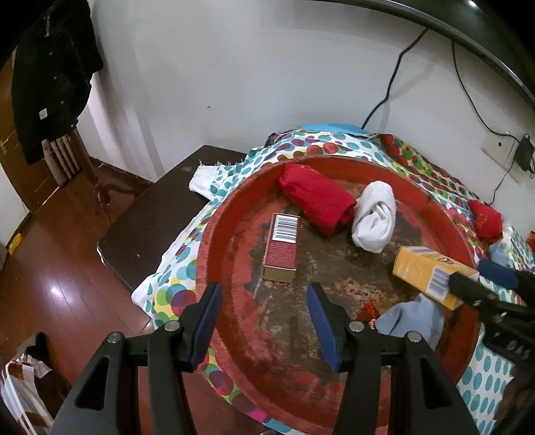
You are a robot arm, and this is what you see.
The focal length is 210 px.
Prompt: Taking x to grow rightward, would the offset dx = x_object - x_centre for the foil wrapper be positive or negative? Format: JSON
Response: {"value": "positive"}

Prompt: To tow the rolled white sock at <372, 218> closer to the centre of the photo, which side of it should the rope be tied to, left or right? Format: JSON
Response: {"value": "left"}

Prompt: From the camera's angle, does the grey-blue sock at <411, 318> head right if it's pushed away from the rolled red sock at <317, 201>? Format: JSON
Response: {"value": "yes"}

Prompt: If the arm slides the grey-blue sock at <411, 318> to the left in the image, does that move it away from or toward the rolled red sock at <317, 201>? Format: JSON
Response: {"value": "toward"}

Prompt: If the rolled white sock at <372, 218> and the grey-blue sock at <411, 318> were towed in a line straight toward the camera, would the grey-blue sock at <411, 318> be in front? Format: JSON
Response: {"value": "yes"}

